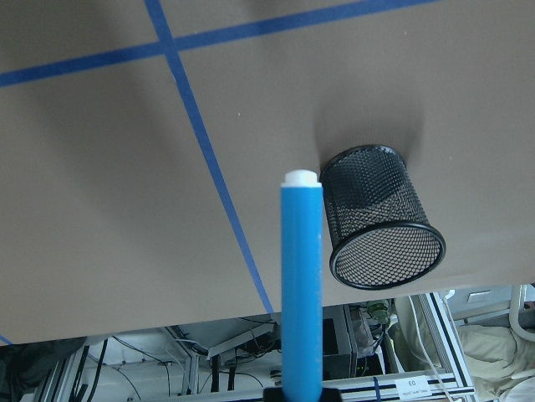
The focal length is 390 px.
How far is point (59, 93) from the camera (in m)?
0.30
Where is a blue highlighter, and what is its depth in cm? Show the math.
Pixel: (301, 285)
Opposite edges: (281, 286), (321, 286)
Apparent size = 321 - 281 = 40 px
True size ≈ 1.3 cm
Depth = focal length * true size / apparent size = 390 * 1.3 / 40 = 12.7 cm
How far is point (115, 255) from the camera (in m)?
0.45
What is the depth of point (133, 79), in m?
0.29
